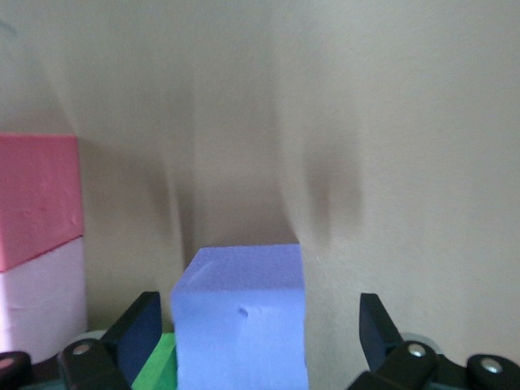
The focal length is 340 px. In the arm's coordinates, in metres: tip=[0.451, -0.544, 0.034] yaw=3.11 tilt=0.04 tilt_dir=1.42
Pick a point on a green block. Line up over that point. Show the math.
Green block: at (157, 364)
Spot straight below the gripper: (260, 312)
Offset right in the picture ≈ -0.058 m
Offset up in the picture ≈ -0.036 m
Picture right, in the arm's axes = (cos(yaw), sin(yaw)) = (cos(3.11), sin(3.11)) = (-1.000, 0.032)
Picture up, in the arm's axes = (-sin(yaw), cos(yaw)) = (-0.032, -1.000)
Move = offset right × picture right + offset up × picture up = -0.058 × (-1.000, 0.032) + (-0.036) × (-0.032, -1.000) = (0.059, 0.034) m
Goal = tip + move = (0.451, -0.544) + (0.059, 0.034) = (0.510, -0.510) m
Length of the move = √(0.059² + 0.034²) = 0.068 m
Lined up to begin with (within 0.02 m)? 0.068 ≥ 0.02, so no
